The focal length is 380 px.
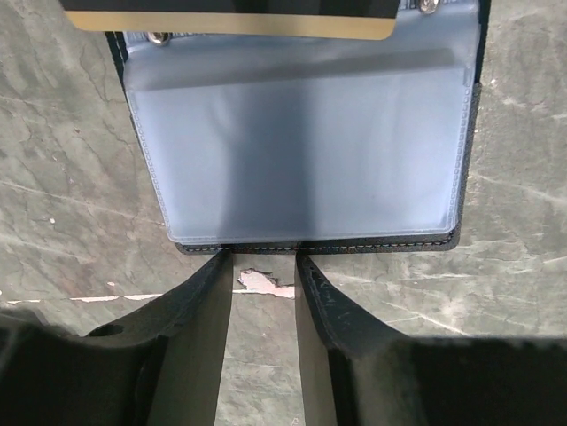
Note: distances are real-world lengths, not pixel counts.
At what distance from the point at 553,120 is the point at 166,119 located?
11.5cm

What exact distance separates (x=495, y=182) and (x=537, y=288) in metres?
0.054

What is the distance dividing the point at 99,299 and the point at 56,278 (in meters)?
0.021

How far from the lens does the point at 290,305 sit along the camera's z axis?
0.166 meters

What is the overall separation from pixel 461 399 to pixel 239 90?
9.4 centimetres

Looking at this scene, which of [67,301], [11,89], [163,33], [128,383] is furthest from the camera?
[67,301]

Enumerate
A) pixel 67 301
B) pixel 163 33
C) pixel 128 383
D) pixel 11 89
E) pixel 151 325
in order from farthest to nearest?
1. pixel 67 301
2. pixel 11 89
3. pixel 163 33
4. pixel 151 325
5. pixel 128 383

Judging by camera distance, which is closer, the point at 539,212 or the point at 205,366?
the point at 205,366

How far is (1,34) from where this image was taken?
11.4 centimetres

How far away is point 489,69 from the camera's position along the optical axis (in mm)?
108

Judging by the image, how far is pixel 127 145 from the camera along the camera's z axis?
130 millimetres

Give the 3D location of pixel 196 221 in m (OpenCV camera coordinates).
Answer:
(-0.029, 0.003, 0.129)

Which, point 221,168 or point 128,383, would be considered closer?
point 128,383

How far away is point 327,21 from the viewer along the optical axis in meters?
0.093

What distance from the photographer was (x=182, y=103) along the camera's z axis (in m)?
0.109

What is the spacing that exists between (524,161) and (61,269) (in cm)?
18.4

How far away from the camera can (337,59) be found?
0.332 feet

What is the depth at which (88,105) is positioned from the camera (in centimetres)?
12.4

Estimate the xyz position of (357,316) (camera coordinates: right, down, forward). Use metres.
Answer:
(0.016, 0.023, 0.085)

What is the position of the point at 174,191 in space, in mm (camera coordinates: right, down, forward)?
(-35, -7, 124)

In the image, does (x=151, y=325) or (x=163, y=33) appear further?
(x=163, y=33)

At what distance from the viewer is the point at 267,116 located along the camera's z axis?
10.9cm

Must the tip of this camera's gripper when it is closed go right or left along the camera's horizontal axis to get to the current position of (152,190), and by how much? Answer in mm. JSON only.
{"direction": "left", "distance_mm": 40}

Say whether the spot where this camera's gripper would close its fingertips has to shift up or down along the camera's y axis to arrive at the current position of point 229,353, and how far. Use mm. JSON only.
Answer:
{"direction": "down", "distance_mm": 51}

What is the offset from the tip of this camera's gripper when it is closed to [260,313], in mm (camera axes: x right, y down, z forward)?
(-3, 26, 21)

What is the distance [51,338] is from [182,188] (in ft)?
0.294

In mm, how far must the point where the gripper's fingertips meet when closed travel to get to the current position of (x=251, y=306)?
30
